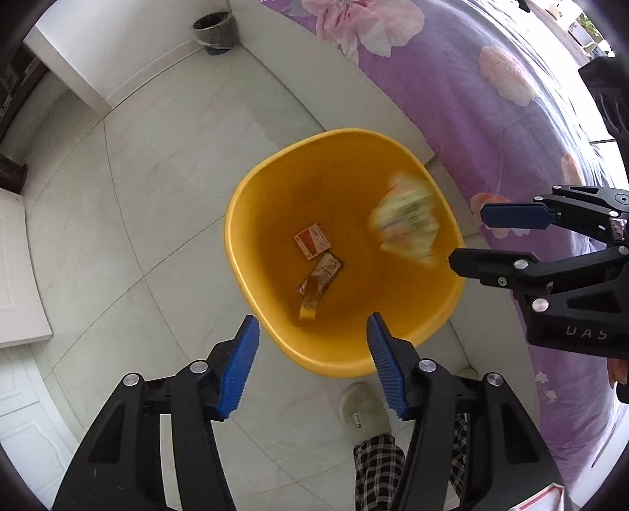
Please compute the straight-line distance between the surface at (x=401, y=198) and the surface at (x=125, y=230). I need it in millimetres. -> 751mm
Kindly provide the distance between the surface at (x=225, y=434) and the surface at (x=249, y=113). I need it in millimetres. -> 962mm
Of the surface at (x=125, y=230) and the surface at (x=401, y=198), which one is farther from the camera? -> the surface at (x=125, y=230)
is the surface at (x=225, y=434) closer than 1000mm to the camera
(yes/no) -> yes
Camera-to-surface at (x=249, y=113) range? I need it in millimetres. -> 622mm
Compute the depth of the surface at (x=400, y=455) in camera coordinates. I need it in millimetres. -> 396mm
